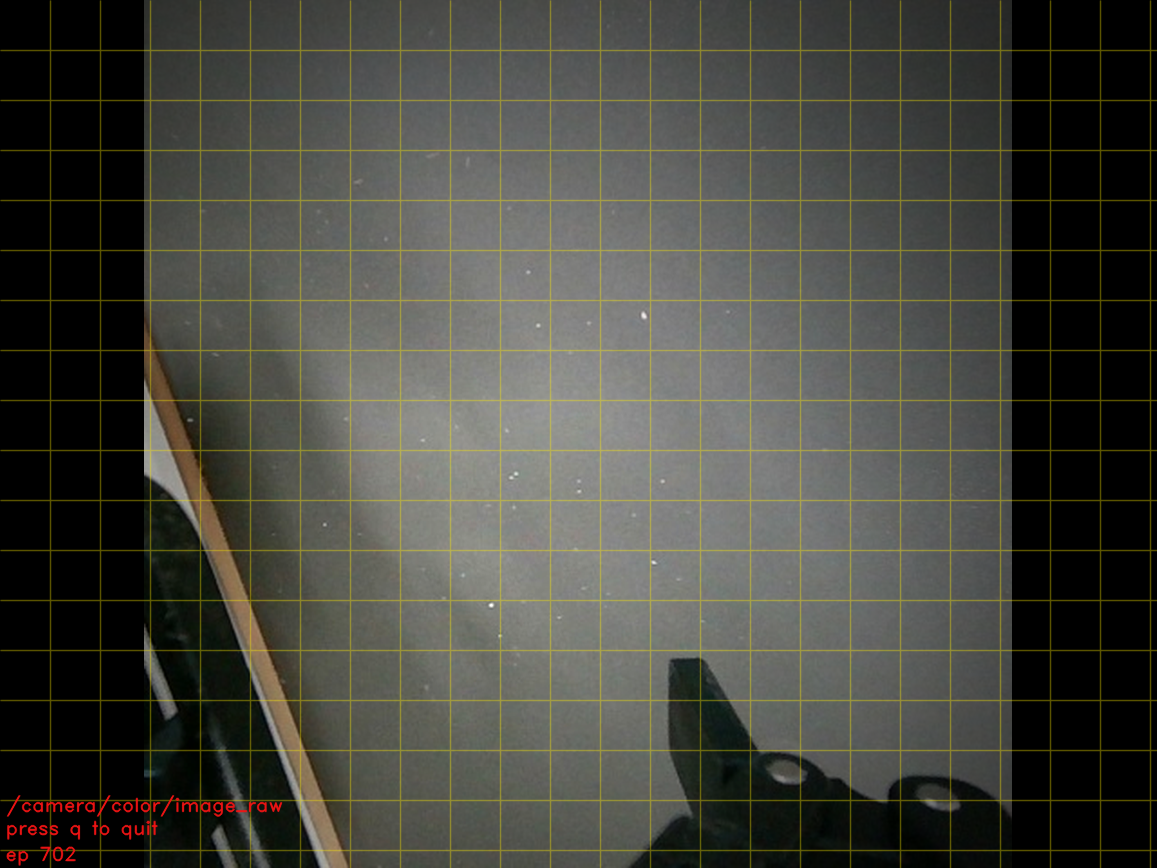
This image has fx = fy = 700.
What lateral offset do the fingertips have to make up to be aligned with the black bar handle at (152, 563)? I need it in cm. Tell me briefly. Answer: Looks like 4.7 centimetres to the left.
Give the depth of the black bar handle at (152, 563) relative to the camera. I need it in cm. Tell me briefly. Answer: Maybe 11.1 centimetres.
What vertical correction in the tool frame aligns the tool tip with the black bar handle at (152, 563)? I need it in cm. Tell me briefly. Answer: Nudge it 4.7 centimetres up.
